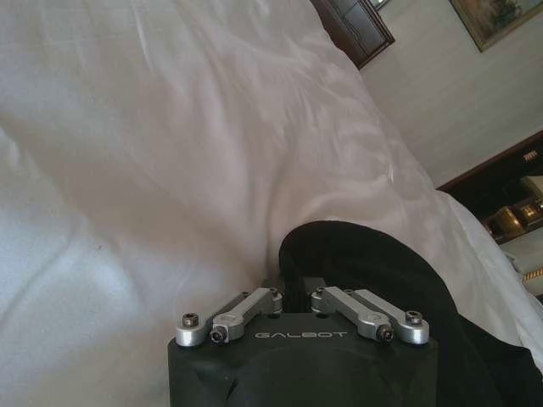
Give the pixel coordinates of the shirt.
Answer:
(381, 270)

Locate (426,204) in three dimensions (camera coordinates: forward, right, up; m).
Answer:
(0.823, 0.380, 0.008)

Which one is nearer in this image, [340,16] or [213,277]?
[213,277]

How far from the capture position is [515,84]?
288.2cm

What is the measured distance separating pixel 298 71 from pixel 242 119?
287mm

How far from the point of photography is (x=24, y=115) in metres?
0.106

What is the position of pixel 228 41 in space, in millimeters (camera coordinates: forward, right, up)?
(308, -40, 154)

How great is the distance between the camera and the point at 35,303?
10.0cm

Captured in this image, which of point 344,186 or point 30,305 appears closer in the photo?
point 30,305

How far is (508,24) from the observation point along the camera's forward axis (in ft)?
8.795

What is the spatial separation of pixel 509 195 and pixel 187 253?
362.0 centimetres

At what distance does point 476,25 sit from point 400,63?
2.026ft

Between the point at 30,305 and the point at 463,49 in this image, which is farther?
the point at 463,49

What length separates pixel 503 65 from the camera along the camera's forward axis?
283.1 centimetres

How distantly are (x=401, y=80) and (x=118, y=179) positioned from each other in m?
3.360

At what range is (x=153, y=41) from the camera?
180 mm

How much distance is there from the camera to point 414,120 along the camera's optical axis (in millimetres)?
3187

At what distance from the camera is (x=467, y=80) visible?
2939 millimetres
